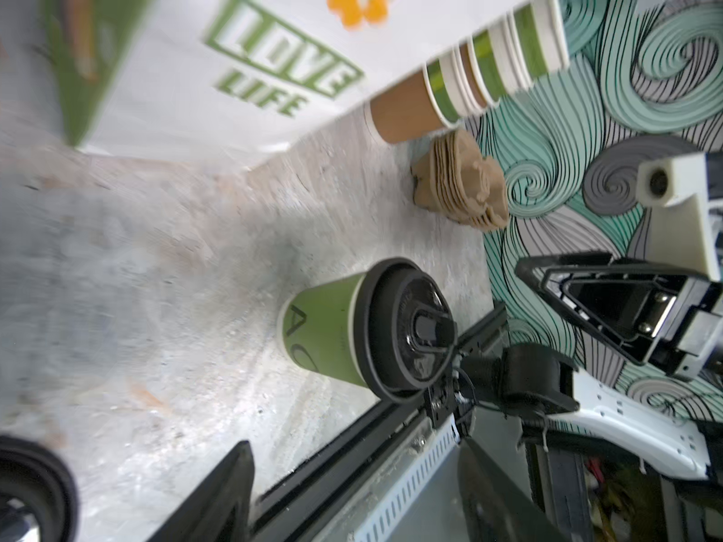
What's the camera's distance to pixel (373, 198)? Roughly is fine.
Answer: Pixel (373, 198) sits about 377 millimeters away.
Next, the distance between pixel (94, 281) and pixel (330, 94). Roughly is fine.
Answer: Close to 162 millimeters.
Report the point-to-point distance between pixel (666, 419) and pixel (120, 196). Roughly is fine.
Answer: That's roughly 593 millimeters.
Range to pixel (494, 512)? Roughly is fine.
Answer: Estimated at 71 millimeters.
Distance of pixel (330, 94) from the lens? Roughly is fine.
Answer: Pixel (330, 94) sits about 162 millimeters away.
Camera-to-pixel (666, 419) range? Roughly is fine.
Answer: It's 375 millimeters away.
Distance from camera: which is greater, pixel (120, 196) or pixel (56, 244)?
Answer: It would be pixel (120, 196).
